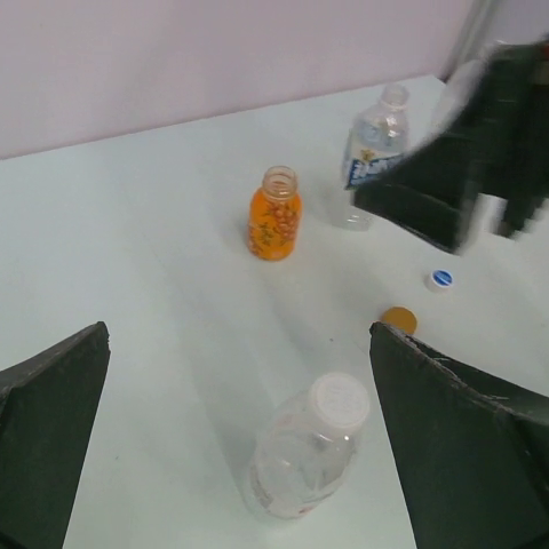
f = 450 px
If this were one lens of a stereo pair, which would show the larger disparity between left and right images: the small orange bottle located at <277, 200> or the white cap located at <337, 397>?
[A] the white cap
[B] the small orange bottle
[A]
Suppose the gripper grabbed at its current spot and missed the white cap located at <337, 397>; from the camera's view, was the miss to the right or left of the white cap located at <337, 397>?
[A] right
[B] left
[B]
To grab the white cap located at <337, 397>, should the gripper head right or left in the camera's view?
[A] right
[B] left
[A]
If the white cap located at <337, 397> and the small orange bottle located at <277, 200> swapped places, would the white cap located at <337, 397> end up closer to the camera than it is now?
[A] yes
[B] no
[B]
If the image were displayed upside down on a monitor, which of the small orange bottle located at <277, 200> or the white cap located at <337, 397> would a viewer see further down the screen?
[A] the small orange bottle
[B] the white cap
[A]
